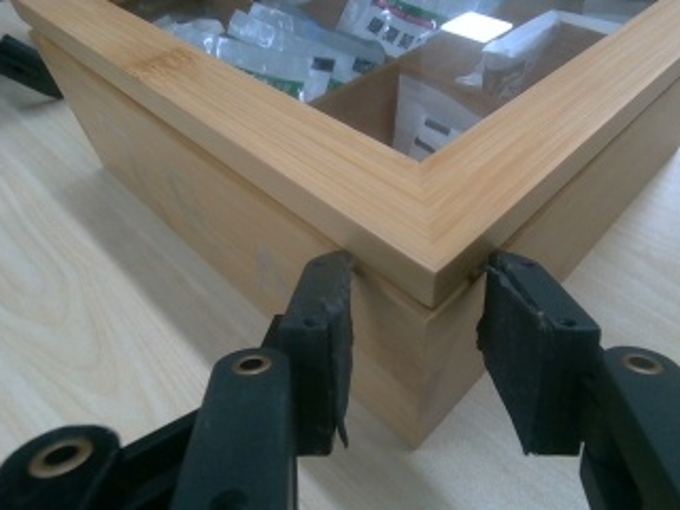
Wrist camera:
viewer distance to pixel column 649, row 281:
18 centimetres
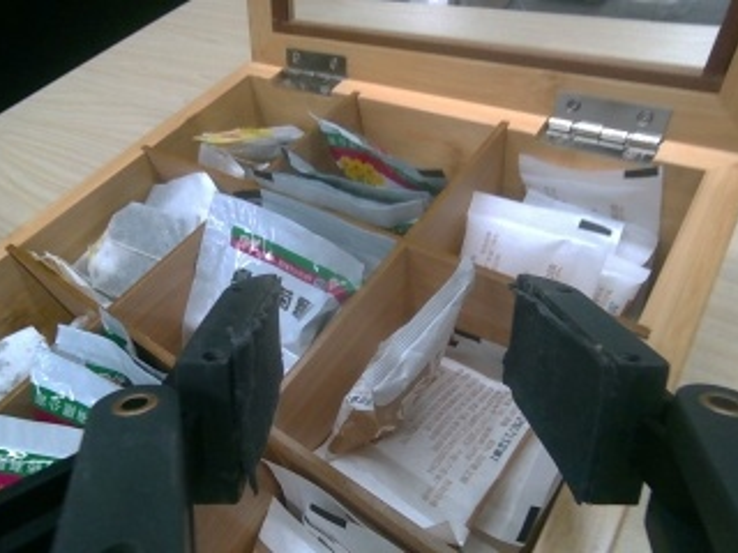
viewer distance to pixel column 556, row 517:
10 centimetres
